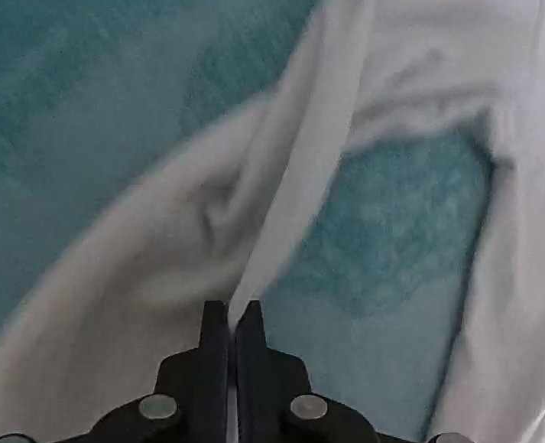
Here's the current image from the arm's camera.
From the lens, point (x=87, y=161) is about 133 mm away.
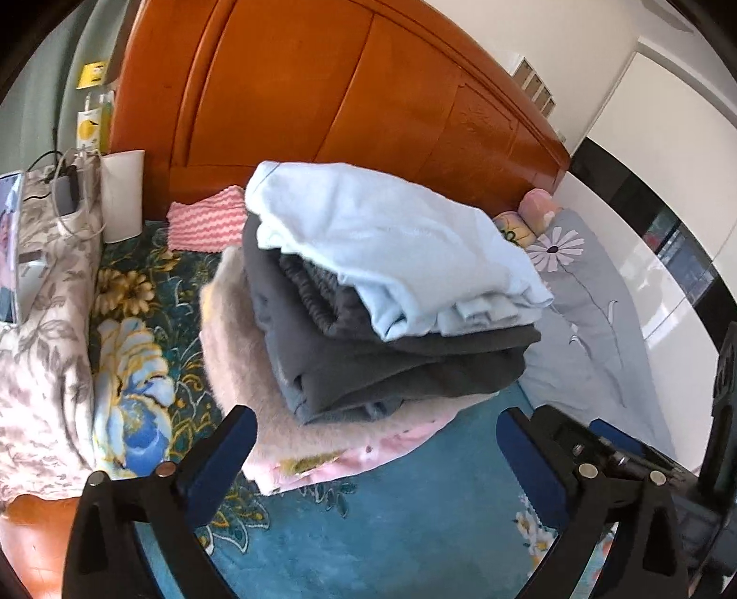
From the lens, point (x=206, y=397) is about 297 mm away.
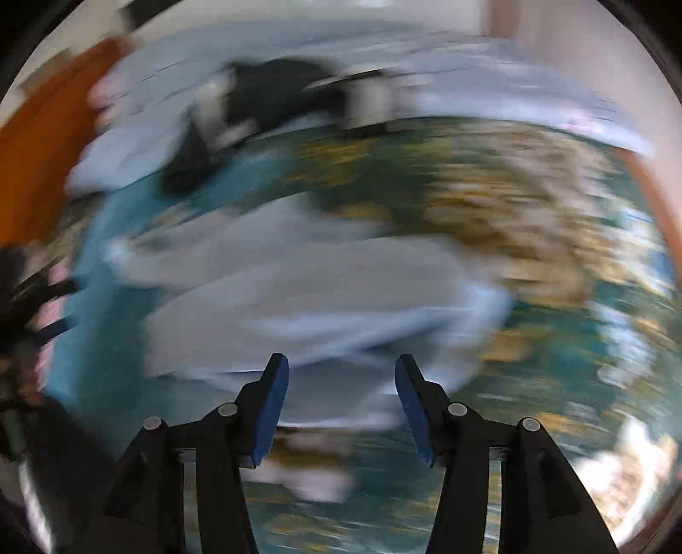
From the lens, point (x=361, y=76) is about 329 mm away.
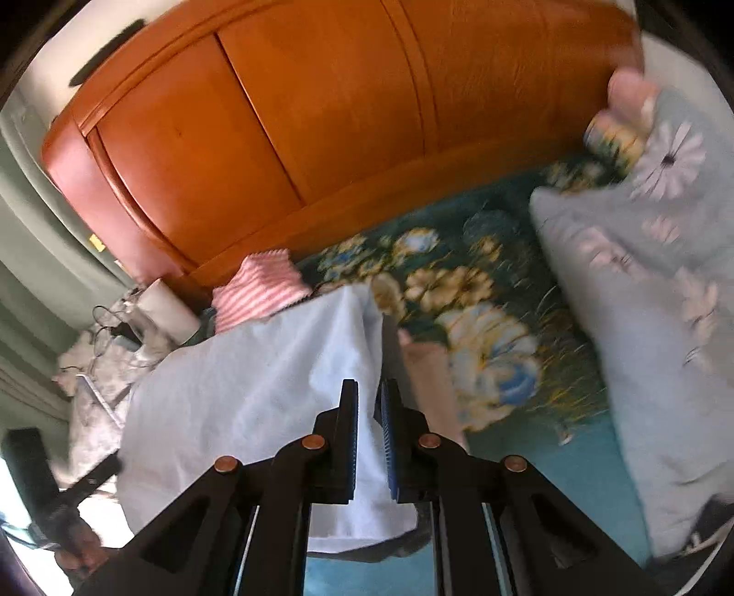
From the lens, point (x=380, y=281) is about 509 mm away.
